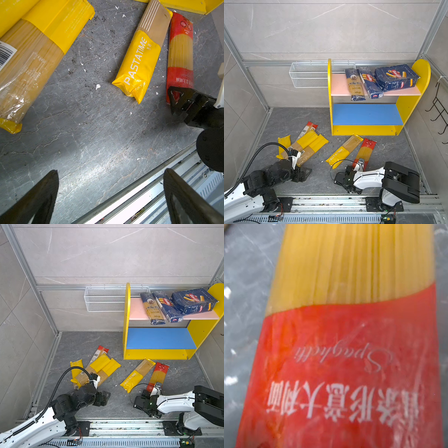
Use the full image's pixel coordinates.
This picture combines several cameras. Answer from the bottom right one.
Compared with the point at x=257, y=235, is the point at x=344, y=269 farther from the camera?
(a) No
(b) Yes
(a)
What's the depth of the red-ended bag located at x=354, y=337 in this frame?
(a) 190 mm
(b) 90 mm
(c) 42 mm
(b)
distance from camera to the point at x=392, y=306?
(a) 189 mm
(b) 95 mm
(b)
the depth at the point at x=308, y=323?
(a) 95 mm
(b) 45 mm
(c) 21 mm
(a)
